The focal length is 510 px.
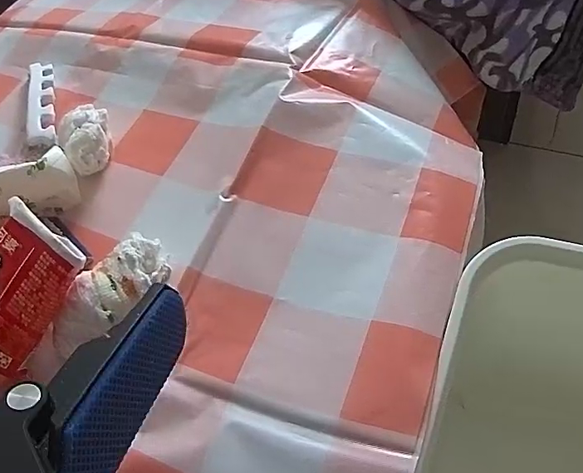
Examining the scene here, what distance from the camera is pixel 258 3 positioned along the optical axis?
45.4 centimetres

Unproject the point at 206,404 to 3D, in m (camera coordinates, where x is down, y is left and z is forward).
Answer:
(0.088, 0.047, 0.257)

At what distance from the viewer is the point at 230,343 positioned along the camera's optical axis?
0.274 metres

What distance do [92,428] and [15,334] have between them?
20.8 cm

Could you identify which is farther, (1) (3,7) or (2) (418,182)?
(1) (3,7)

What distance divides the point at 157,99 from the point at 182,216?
0.409 ft

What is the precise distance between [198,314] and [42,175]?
0.131 metres

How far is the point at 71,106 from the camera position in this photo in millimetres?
411

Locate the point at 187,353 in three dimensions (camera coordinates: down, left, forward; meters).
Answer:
(0.065, 0.059, 0.275)

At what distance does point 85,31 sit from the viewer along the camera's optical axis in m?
0.458

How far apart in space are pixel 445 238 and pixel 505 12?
285 millimetres

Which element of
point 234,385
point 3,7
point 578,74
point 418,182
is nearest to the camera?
point 234,385

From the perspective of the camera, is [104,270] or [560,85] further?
[560,85]

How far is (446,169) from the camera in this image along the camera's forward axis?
1.048ft

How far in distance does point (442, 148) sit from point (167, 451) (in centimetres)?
25.9

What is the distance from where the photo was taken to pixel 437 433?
8.94 inches

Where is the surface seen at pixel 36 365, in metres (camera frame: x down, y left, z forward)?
(0.081, 0.154, 0.272)

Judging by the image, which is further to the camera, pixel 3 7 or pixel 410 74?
pixel 3 7

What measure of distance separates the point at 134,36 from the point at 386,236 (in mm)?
309

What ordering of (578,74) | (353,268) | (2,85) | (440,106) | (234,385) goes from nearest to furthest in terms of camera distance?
(234,385), (353,268), (440,106), (2,85), (578,74)

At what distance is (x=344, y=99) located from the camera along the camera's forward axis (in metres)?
0.364

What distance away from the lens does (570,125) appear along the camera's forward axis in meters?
0.661

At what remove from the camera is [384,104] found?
1.240 ft
